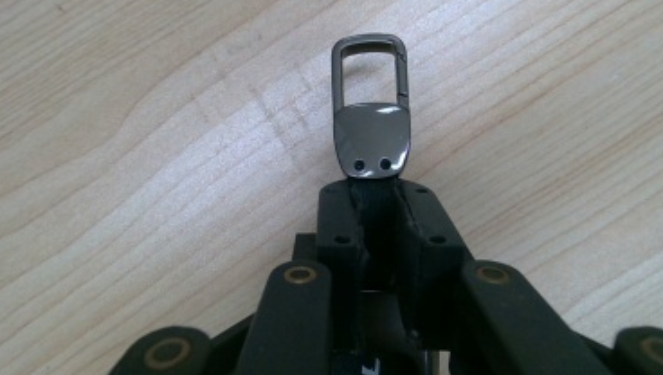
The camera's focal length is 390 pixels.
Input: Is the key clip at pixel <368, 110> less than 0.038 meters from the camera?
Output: No.
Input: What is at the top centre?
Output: It is a shiny grey metal clip, like those used on keychains.
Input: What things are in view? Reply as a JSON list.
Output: ["metal clip", "black gripper", "wood-grain surface"]
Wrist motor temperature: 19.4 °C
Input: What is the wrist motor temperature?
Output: 19.4 °C
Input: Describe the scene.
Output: A black robotic gripper reaches in from the bottom of the view, over a light wood-grain surface. A shiny dark grey metal clip with a rectangular loop is at the tips of its jaws.
